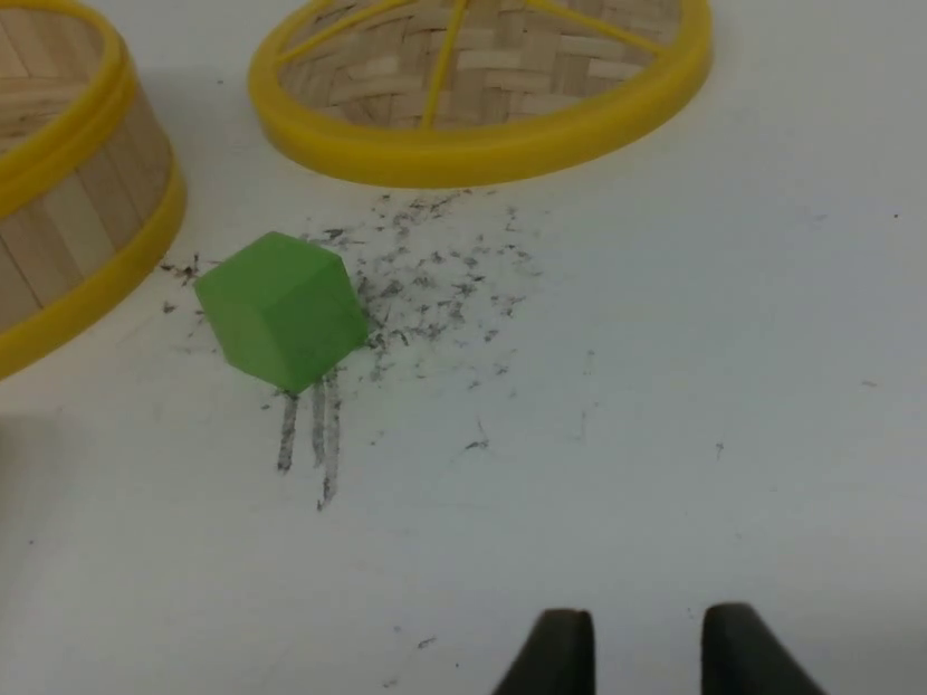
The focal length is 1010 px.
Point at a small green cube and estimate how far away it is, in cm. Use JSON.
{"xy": [285, 314], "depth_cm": 32.0}
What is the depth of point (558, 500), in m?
0.292
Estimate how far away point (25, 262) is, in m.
0.345
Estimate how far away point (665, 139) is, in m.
0.431
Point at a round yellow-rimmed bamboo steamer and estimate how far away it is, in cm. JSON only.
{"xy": [419, 93], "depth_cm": 43.0}
